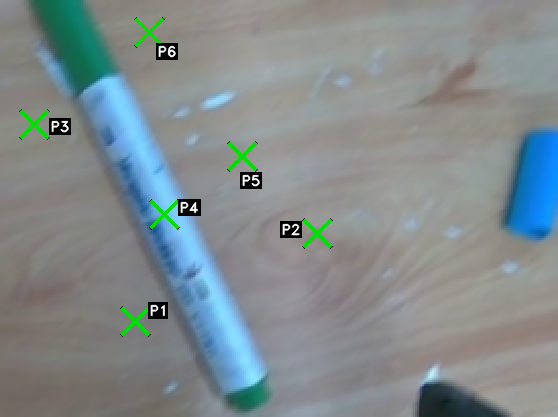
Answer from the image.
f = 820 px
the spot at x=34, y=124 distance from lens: 8.2 in
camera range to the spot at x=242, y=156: 9.0 in
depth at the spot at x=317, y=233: 9.2 in
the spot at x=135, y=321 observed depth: 8.3 in
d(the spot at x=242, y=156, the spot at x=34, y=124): 2.2 in
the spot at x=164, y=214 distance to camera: 8.1 in
